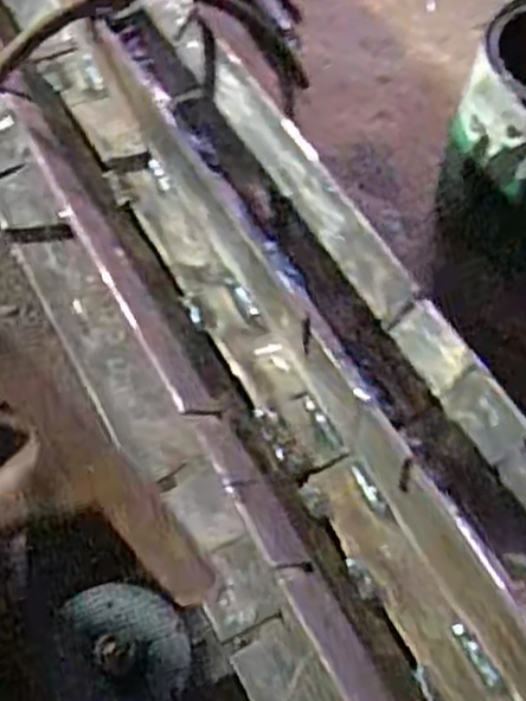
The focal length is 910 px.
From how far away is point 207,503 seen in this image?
0.546 metres

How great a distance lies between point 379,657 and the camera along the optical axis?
1.521 ft

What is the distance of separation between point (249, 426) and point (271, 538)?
80 mm

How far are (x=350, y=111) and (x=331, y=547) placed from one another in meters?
0.701

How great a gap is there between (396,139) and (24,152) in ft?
1.696

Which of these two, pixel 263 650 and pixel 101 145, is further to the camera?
pixel 101 145

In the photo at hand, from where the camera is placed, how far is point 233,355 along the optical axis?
0.564m

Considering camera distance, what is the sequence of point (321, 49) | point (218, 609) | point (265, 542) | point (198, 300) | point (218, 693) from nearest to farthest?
point (265, 542) → point (218, 609) → point (198, 300) → point (218, 693) → point (321, 49)

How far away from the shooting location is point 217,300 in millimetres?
587

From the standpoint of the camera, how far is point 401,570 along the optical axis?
0.494m

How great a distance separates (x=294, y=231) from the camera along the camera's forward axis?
0.591 meters

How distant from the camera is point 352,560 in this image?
1.630 feet

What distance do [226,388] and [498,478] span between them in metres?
0.163

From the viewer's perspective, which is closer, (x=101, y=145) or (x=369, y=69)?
(x=101, y=145)

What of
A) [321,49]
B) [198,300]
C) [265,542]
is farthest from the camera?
[321,49]

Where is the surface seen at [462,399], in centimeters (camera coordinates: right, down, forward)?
(11.1, 2.8, 51.5)

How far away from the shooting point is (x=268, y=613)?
1.724 feet

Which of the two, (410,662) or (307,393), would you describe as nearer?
(410,662)

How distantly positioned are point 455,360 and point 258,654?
0.649 ft

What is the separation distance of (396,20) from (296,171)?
2.111 feet

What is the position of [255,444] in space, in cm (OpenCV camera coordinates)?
(-0.5, 5.4, 52.4)

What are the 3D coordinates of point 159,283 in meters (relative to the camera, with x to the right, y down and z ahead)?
(-0.067, -0.043, 0.582)

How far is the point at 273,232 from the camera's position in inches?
23.57
